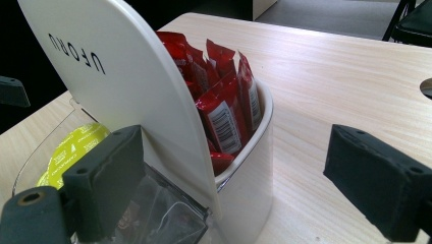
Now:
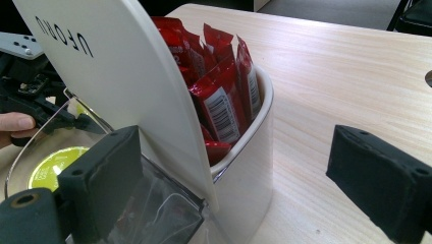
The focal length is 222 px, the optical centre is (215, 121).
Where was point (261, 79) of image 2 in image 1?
[261, 92]
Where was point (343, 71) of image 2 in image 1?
[341, 80]
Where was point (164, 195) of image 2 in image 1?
[168, 203]
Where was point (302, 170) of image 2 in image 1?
[301, 177]
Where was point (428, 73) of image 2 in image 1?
[423, 82]
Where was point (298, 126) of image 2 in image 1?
[297, 134]
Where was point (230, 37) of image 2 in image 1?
[232, 52]
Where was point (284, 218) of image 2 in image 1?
[284, 225]
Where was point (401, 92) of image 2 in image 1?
[397, 100]
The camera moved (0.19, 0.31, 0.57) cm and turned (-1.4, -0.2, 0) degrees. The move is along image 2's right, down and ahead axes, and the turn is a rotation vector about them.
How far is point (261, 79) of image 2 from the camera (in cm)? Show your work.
In image 1: (261, 92)
Lens distortion: small
With the camera's turn undone = (261, 92) rotated by (1.4, 0.2, 0) degrees = (262, 86)
Parallax in y = 86 − 79 = 7 px, too small to triangulate
Estimated depth ≈ 12.1 cm
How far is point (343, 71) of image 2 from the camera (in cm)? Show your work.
In image 1: (341, 80)
Lens distortion: small
With the camera's turn undone = (341, 80) rotated by (1.4, 0.2, 0) degrees = (343, 74)
Parallax in y = 74 − 71 = 3 px, too small to triangulate
Estimated depth ≈ 29.8 cm
